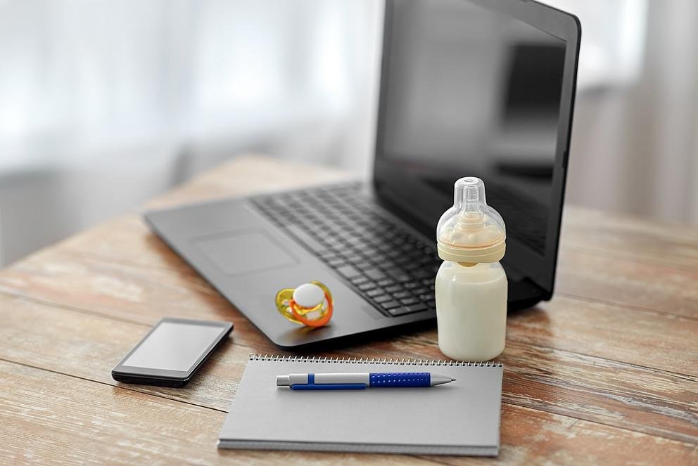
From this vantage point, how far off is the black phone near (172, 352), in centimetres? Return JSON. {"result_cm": 106.7}
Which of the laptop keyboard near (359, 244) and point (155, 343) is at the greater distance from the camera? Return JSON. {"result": "laptop keyboard near (359, 244)"}
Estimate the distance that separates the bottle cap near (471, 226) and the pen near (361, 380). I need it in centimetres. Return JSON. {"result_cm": 15.2}
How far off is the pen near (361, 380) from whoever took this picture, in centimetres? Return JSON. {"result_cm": 99.0}
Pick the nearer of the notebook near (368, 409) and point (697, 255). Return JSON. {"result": "notebook near (368, 409)"}
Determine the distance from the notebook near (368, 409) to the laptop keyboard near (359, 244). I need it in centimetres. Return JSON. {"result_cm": 34.2}
